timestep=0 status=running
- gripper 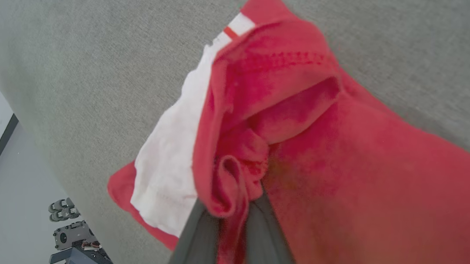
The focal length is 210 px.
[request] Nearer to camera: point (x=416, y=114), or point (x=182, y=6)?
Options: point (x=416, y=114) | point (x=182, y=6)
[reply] point (x=416, y=114)
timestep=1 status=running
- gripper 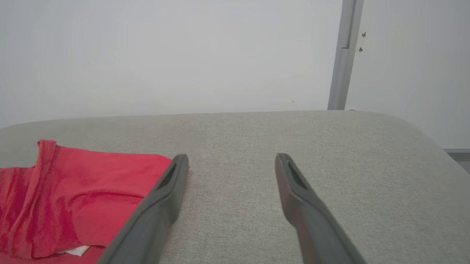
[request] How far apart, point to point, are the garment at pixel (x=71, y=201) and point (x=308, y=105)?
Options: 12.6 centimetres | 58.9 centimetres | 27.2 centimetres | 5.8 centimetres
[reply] 58.9 centimetres
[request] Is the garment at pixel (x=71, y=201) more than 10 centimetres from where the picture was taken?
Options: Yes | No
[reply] Yes
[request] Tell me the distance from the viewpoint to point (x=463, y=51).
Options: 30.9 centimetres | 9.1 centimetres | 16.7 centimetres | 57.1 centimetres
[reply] 57.1 centimetres
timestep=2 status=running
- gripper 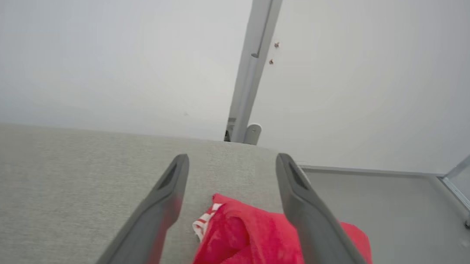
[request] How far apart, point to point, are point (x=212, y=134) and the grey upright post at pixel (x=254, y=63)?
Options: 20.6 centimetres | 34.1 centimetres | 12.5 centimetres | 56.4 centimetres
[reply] 20.6 centimetres
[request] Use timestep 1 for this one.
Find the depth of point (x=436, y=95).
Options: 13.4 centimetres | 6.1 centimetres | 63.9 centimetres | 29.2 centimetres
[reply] 63.9 centimetres
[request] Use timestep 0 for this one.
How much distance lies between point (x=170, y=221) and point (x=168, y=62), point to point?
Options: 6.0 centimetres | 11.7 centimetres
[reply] 11.7 centimetres
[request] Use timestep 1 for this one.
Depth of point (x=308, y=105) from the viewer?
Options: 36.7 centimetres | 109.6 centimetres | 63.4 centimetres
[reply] 63.4 centimetres
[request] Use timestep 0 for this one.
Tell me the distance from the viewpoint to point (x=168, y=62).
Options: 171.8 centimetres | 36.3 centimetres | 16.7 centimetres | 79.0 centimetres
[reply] 16.7 centimetres
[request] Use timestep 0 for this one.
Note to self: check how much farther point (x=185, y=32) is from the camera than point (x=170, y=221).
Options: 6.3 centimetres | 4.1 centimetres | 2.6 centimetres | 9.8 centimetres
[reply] 4.1 centimetres
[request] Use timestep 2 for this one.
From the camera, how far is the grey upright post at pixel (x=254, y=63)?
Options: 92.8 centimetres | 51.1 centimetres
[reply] 51.1 centimetres
